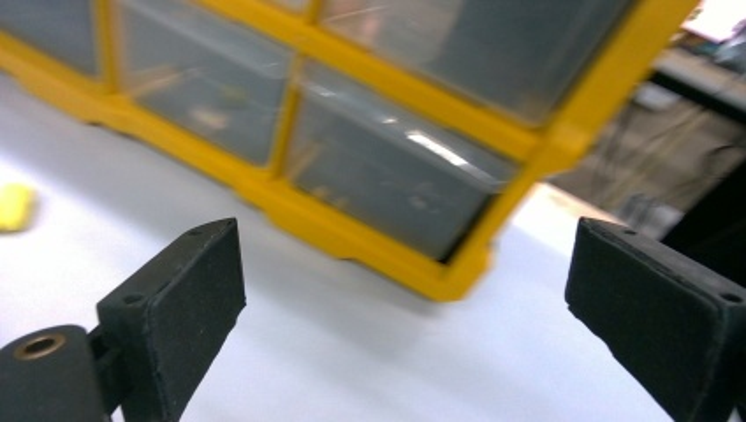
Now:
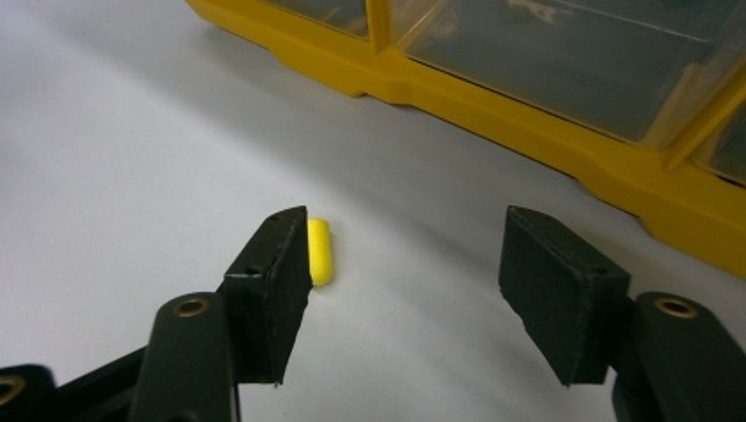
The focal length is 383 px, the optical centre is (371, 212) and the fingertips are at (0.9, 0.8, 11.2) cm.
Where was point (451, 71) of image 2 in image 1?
[161, 115]
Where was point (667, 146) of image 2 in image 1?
[275, 170]
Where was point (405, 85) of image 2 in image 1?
[127, 118]
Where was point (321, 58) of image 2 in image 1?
[60, 88]
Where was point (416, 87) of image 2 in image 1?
[134, 120]
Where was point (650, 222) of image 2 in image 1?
[272, 215]
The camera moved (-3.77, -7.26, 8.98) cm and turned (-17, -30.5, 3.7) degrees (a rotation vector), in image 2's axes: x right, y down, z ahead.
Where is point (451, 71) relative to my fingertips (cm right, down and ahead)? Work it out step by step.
In image 1: (161, 115)
Lens distortion: small
With the camera's turn undone = (161, 115) rotated by (17, 30.5, -3.7) degrees = (365, 10)
Parallax in x = 365 - 451 = -86 px
Pixels from centre = 365 - 371 = -6 px
Depth = (focal length * move right - pixels from centre * move ahead) / parallax = (383 * (-3.77) - (-6) * 8.98) / (-86) = (-1443.91 - (-53.88)) / (-86) = -1390.03 / (-86) = 16.2 cm
Right of the camera = (x - centre x) * depth / focal length = (451 - 371) * 16.2 / 383 = 3.4 cm
Down from the camera = (y - centre y) * depth / focal length = (71 - 212) * 16.2 / 383 = -6.0 cm
From the fingertips = (right, down, depth) - fingertips = (3.4, -6.0, 16.2) - (0.9, 0.8, 11.2) = (2.5, -6.8, 5.0) cm
Between the fingers? no
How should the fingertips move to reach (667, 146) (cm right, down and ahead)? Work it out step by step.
In image 1: (275, 170)
Lens distortion: small
With the camera's turn undone = (275, 170) rotated by (17, 30.5, -3.7) degrees = (479, 44)
Parallax in x = 479 - 667 = -188 px
Pixels from centre = 479 - 371 = 108 px
Depth = (focal length * move right - pixels from centre * move ahead) / parallax = (383 * (-3.77) - 108 * 8.98) / (-188) = (-1443.91 - 969.84) / (-188) = -2413.75 / (-188) = 12.8 cm
Right of the camera = (x - centre x) * depth / focal length = (667 - 371) * 12.8 / 383 = 9.9 cm
Down from the camera = (y - centre y) * depth / focal length = (146 - 212) * 12.8 / 383 = -2.2 cm
From the fingertips = (right, down, depth) - fingertips = (9.9, -2.2, 12.8) - (0.9, 0.8, 11.2) = (9.0, -3.0, 1.6) cm
Between the fingers? no
